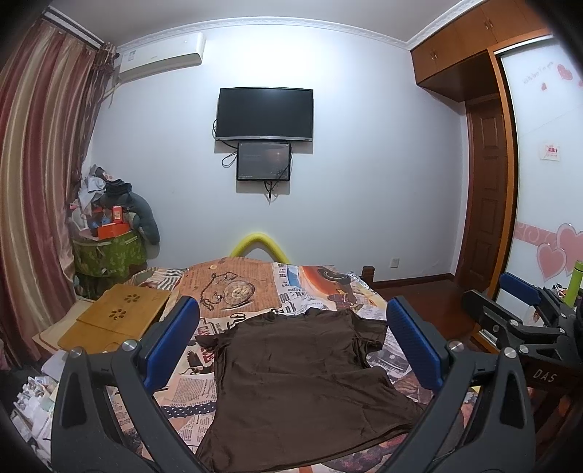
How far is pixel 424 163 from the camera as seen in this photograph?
1.77 m

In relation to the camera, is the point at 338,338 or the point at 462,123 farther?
the point at 462,123

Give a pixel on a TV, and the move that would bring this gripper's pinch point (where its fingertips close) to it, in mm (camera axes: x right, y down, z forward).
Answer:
(264,114), offset (-204, -926, 1337)

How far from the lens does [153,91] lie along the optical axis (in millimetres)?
1353

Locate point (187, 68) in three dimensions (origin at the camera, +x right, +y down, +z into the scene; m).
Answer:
(-0.884, -1.412, 1.342)

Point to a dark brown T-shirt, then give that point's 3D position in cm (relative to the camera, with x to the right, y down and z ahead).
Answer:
(299, 378), at (1.3, 27.1, 36.0)

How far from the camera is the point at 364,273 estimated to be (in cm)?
122.2

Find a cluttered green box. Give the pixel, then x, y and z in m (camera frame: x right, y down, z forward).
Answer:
(109, 251), at (-1.274, 0.113, 1.177)

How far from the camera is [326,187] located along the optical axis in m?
1.73

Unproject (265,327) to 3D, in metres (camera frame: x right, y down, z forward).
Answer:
(-0.073, 0.246, 0.559)

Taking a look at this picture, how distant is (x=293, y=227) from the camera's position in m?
1.77

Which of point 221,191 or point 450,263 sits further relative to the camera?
point 450,263

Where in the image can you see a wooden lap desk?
[117, 320]

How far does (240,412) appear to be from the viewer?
0.27m

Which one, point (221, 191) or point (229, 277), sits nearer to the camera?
point (229, 277)

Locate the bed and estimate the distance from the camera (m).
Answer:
(255, 287), 0.858 m

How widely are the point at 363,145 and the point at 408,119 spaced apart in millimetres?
583

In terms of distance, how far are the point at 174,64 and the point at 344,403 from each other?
7.438 feet

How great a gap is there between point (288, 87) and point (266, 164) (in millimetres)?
644

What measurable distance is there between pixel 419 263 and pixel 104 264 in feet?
9.11

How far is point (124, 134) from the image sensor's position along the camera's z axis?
4.596ft

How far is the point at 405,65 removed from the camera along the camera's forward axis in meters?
1.52
